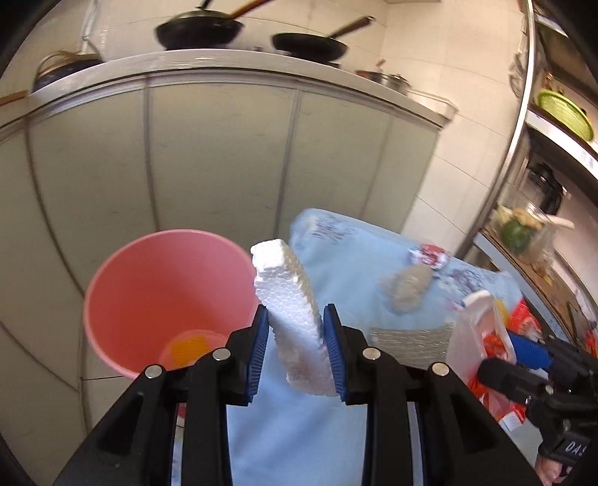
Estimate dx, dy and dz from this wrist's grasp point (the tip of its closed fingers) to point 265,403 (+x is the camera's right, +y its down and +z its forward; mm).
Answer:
(-26, 92, 34)

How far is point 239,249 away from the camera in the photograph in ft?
0.97

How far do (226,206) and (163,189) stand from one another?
0.20 m

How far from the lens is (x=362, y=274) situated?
1.045 ft

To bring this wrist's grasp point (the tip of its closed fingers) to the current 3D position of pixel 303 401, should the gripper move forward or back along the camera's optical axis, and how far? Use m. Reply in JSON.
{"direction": "forward", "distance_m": 0.043}

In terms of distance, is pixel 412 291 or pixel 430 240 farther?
pixel 430 240

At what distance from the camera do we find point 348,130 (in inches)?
26.43

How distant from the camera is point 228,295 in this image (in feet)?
1.14

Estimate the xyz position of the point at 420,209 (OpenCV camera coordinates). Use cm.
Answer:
(65.4, -23.3, 108.9)

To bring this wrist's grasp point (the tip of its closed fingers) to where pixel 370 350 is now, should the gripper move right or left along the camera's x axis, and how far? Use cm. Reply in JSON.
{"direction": "right", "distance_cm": 2.8}

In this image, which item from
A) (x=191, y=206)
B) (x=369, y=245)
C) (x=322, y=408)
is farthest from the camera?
(x=191, y=206)

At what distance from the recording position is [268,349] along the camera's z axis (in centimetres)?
20.2

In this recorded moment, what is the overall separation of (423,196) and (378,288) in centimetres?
98.8

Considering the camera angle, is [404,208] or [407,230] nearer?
[404,208]

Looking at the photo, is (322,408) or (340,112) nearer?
(322,408)

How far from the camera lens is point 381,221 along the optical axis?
3.551 feet

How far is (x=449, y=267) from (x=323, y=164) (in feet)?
1.71

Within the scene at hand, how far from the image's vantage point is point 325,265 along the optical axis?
31.5cm

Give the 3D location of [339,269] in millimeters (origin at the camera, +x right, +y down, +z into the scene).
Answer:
(58, 22, 317)

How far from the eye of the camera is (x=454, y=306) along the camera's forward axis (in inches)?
11.79

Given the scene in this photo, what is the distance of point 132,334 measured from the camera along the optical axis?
0.27 metres

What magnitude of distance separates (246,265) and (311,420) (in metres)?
0.19

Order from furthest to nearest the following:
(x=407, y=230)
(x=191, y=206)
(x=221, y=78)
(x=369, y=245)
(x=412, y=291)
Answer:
(x=407, y=230), (x=191, y=206), (x=221, y=78), (x=369, y=245), (x=412, y=291)

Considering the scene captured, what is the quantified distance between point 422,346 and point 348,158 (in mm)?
685

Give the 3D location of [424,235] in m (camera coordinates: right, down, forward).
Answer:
(0.680, -0.096, 1.100)

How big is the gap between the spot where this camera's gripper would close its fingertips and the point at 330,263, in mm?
197

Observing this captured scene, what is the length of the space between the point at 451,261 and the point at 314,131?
522 mm
